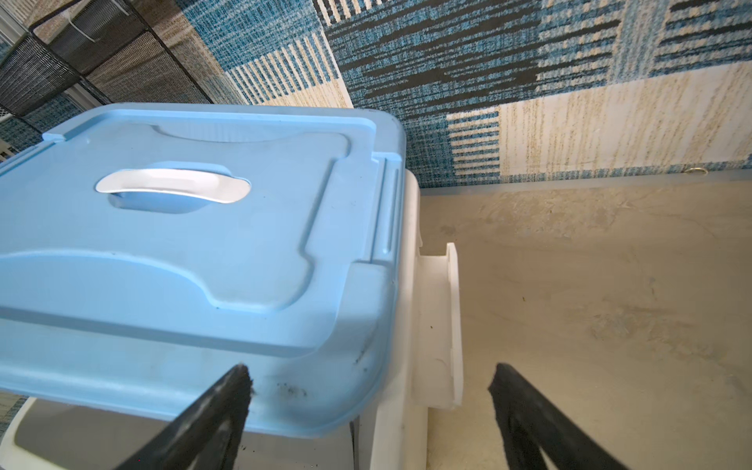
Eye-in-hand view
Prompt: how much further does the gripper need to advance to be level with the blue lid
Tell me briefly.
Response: Approximately 7.2 cm.

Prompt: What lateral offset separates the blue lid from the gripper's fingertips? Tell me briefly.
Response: 9.7 cm left or so.

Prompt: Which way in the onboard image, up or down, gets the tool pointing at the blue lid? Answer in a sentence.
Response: The answer is up.

